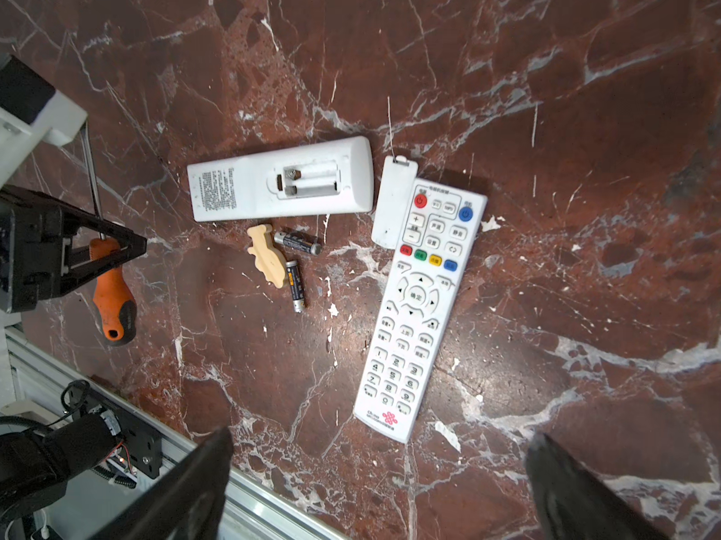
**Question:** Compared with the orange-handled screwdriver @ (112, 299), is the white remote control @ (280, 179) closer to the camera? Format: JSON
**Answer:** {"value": true}

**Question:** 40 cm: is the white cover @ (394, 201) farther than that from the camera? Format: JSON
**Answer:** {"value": false}

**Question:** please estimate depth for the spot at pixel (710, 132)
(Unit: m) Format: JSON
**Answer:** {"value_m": 0.149}

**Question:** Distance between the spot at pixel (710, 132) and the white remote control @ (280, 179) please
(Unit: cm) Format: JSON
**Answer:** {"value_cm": 26.1}

